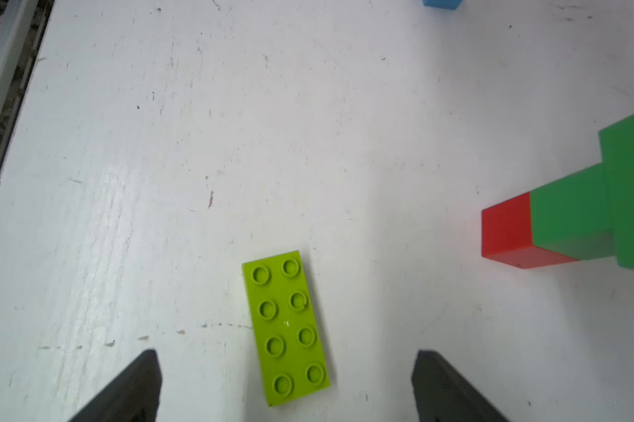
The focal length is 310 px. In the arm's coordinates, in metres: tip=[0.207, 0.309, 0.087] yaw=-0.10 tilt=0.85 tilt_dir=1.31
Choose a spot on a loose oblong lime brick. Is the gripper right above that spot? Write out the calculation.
Loose oblong lime brick: at (285, 324)
Spot straight below the gripper: (262, 351)
Error right in the picture ~ 0.012 m
Error up in the picture ~ 0.012 m
Picture right, in the arm's axes = (cos(yaw), sin(yaw)) = (cos(-0.10), sin(-0.10)) = (0.995, -0.100)
Picture up, in the arm's axes = (-sin(yaw), cos(yaw)) = (0.100, 0.995)
Move = error right * picture right + error up * picture up = 0.012 * (0.995, -0.100) + 0.012 * (0.100, 0.995) = (0.013, 0.011) m
New position = tip + move = (0.207, 0.309) + (0.013, 0.011) = (0.220, 0.320) m
Length of the move = sqrt(0.013**2 + 0.011**2) = 0.017 m
Lined up (within 0.02 m)? 0.017 < 0.02, so yes
